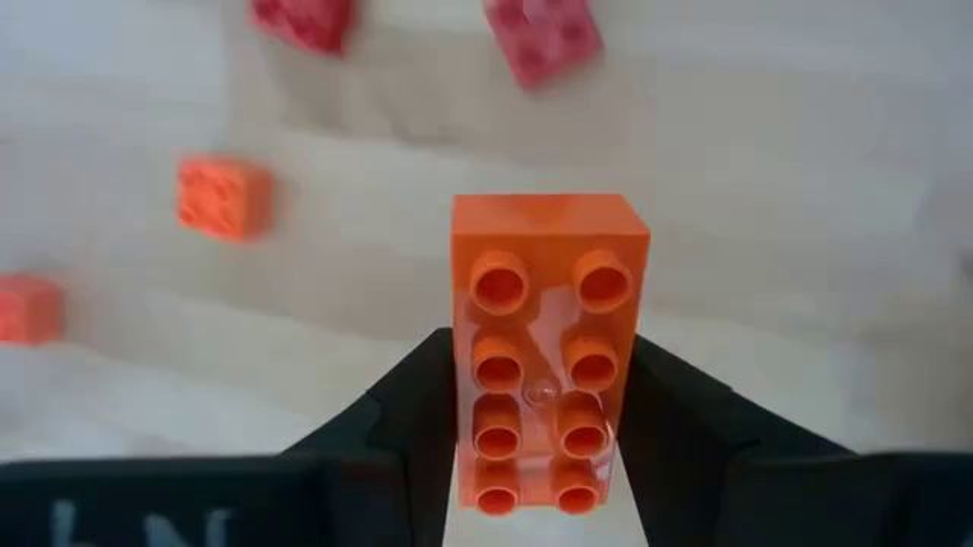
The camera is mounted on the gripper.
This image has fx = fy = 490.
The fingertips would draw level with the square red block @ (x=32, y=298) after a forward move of 14.3cm.
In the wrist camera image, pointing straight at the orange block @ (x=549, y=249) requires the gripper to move up.
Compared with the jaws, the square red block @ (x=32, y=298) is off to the left.
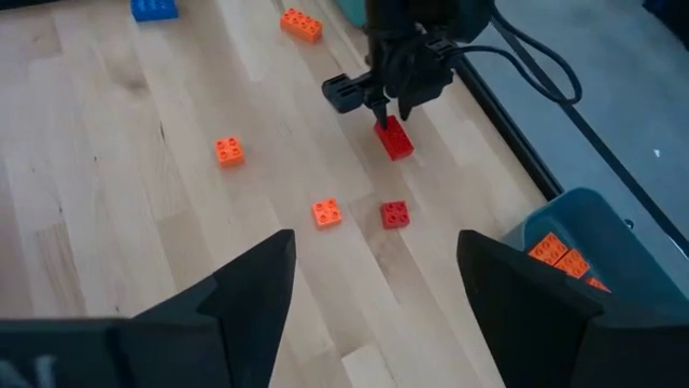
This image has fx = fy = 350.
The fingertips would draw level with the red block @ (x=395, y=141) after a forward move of 40.8cm.
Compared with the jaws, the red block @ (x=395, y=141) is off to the right.
